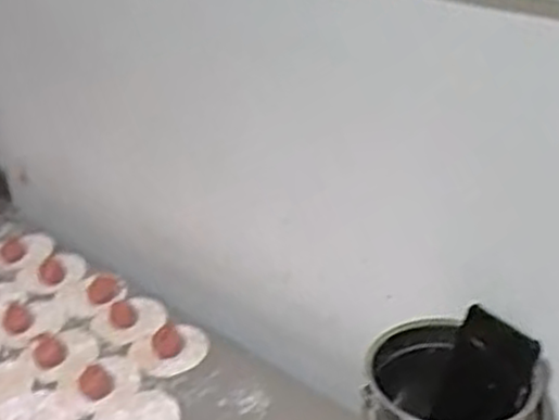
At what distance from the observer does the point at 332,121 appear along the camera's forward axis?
79.5cm

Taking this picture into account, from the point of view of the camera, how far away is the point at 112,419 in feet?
2.627

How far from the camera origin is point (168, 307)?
961 millimetres

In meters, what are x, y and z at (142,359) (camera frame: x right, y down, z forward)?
(-0.147, 0.161, 0.879)

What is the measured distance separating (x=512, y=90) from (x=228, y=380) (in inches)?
16.16

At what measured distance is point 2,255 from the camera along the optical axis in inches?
42.36

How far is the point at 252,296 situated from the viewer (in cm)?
90.0

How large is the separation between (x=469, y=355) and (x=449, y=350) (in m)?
0.018

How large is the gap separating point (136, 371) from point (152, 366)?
0.018 m

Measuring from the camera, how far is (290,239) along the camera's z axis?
851mm

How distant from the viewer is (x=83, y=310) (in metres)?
0.964

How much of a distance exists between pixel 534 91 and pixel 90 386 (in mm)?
511

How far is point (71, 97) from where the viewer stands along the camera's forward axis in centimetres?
118.8

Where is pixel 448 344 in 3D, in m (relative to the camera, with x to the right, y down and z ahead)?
(0.146, 0.116, 0.702)

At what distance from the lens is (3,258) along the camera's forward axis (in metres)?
1.071

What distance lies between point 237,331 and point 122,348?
12.7cm

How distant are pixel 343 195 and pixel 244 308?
0.615 feet

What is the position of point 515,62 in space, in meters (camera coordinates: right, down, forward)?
(0.182, -0.114, 0.640)
